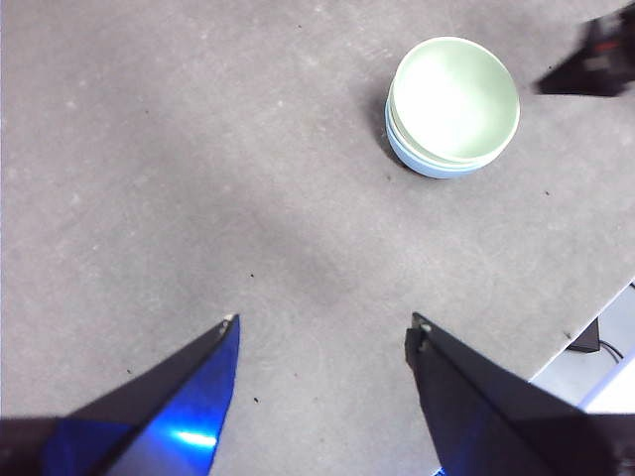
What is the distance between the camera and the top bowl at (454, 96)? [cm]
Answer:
53.7 cm
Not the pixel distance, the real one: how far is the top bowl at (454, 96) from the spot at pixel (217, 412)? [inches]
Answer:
20.0 in
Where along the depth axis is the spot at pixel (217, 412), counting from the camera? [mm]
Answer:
112 mm
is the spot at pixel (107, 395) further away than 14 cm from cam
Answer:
no
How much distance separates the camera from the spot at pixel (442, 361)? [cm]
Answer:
10.3 cm
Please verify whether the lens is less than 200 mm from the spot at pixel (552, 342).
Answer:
no
